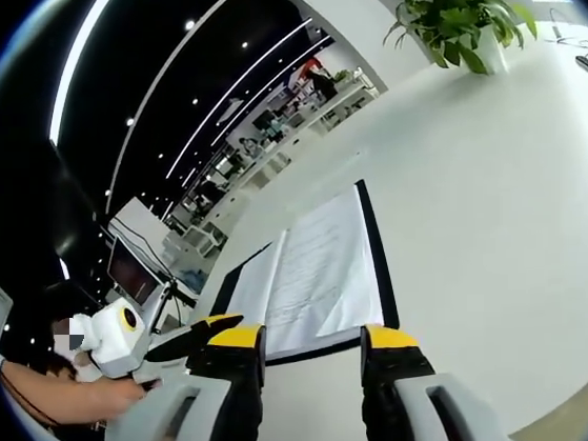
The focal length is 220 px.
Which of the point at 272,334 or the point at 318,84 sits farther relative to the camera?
the point at 318,84

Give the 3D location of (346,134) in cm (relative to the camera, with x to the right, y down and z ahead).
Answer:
(19.9, -33.5, 79.6)

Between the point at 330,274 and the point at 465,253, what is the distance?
168mm

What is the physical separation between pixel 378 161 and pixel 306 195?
0.234m

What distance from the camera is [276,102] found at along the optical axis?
4713mm

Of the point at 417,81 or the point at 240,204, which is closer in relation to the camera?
the point at 417,81

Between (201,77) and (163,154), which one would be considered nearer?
(201,77)

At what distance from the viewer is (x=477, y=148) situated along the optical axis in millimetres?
226

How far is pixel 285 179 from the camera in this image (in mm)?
976

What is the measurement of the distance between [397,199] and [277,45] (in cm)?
536.9

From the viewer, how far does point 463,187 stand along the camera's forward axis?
0.210 meters

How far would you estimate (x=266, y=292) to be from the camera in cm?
37.6

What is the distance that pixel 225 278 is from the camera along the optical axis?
64.5cm

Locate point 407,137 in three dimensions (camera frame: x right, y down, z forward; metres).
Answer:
(0.241, -0.183, 0.411)

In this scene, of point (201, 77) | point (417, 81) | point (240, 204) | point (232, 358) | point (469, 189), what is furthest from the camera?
point (201, 77)

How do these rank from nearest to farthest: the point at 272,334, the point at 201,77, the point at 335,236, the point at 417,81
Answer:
the point at 272,334, the point at 335,236, the point at 417,81, the point at 201,77

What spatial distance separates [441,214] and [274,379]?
0.935 feet

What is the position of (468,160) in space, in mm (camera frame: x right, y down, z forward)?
(238, -87, 229)

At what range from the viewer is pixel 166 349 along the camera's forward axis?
0.188m

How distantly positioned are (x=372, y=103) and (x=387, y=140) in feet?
1.817

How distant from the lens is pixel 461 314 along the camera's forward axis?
12.9 centimetres

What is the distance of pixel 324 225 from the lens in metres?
0.387

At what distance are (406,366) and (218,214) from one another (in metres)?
3.082
